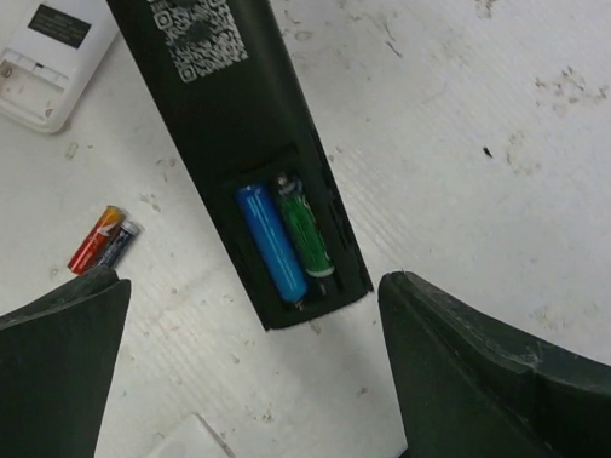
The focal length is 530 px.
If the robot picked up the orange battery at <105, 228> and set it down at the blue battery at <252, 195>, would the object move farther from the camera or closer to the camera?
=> Closer.
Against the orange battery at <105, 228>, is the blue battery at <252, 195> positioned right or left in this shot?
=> Right.
